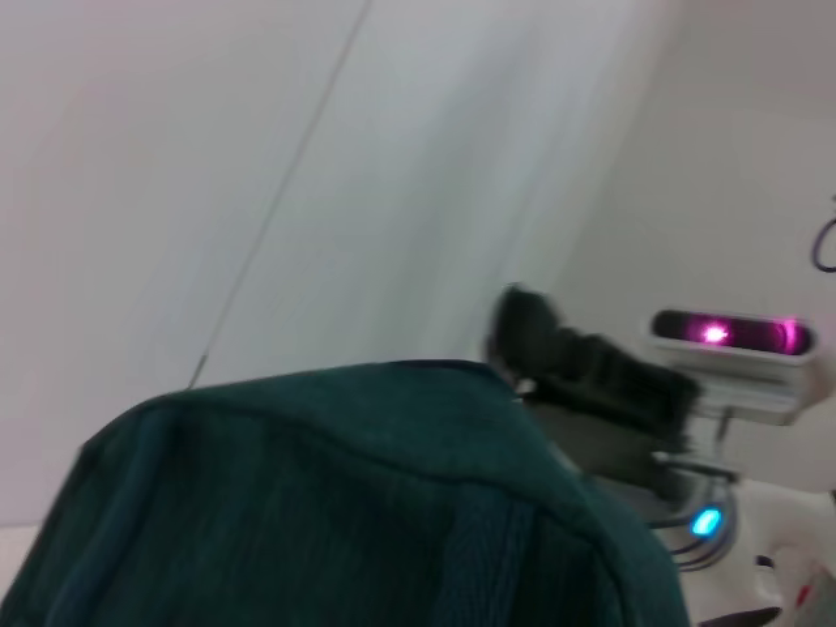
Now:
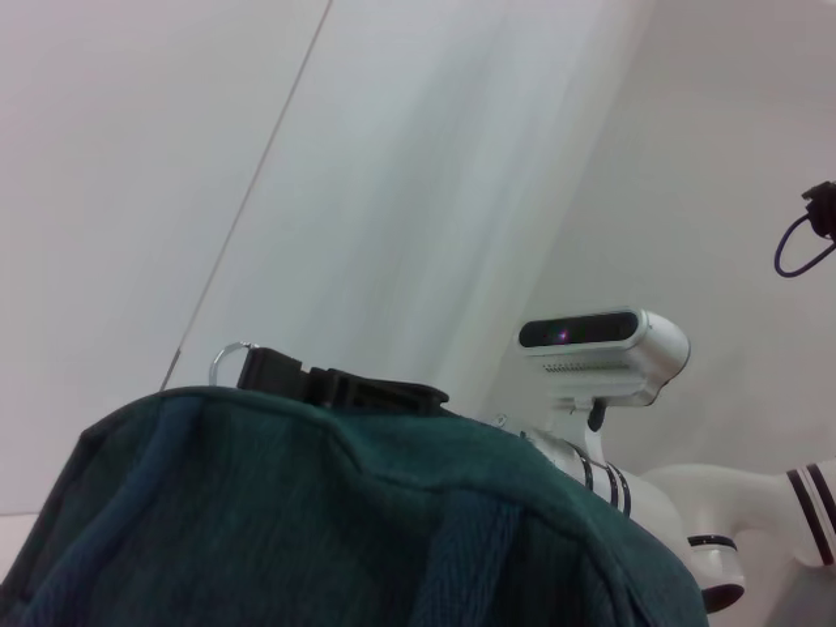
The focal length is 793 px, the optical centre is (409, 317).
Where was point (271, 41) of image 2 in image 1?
[307, 39]
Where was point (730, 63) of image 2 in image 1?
[764, 59]
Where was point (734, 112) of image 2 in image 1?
[767, 110]
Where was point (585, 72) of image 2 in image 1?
[617, 67]
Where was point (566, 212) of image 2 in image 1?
[592, 208]
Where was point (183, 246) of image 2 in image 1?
[215, 247]
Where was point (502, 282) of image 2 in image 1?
[527, 280]
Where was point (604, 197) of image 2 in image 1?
[631, 194]
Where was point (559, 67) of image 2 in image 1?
[591, 62]
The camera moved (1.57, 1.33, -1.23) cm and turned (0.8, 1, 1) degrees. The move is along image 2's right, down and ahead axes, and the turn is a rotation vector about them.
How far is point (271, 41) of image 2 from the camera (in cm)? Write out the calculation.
Match in image 1: (307, 39)
Lens distortion: small
Without the rotation = (307, 39) rotated by (-0.8, -1, -1) degrees = (289, 53)
Shift in x = 289 - 271 = 18 px
Pixels from centre = 289 - 409 = -120 px
Depth = (focal length * move right - pixels from centre * move ahead) / shift = (793 * 1.57 - (-120) * (-1.23)) / 18 = (1245.01 - 147.6) / 18 = 1097.41 / 18 = 61.0 cm
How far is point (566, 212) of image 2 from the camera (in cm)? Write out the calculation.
Match in image 1: (592, 208)
Lens distortion: small
Without the rotation = (592, 208) rotated by (-0.8, -1, -1) degrees = (575, 217)
Shift in x = 575 - 566 = 9 px, too small to triangulate
Depth by eye ≈ 160.1 cm
